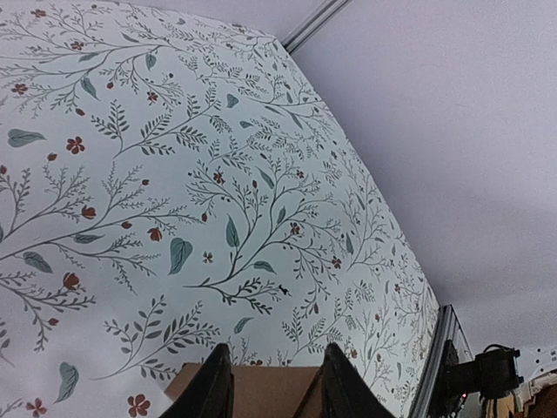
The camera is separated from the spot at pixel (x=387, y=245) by 0.49 m.
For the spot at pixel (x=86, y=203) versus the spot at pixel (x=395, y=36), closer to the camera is the spot at pixel (x=86, y=203).
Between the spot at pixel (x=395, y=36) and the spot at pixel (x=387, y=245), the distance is 0.43 m.
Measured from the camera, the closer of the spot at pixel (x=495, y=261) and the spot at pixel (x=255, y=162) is the spot at pixel (x=255, y=162).
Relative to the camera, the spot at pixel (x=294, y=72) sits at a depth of 0.56 m.
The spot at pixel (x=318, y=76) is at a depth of 0.64 m.
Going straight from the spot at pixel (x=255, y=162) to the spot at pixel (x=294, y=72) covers 0.31 m.
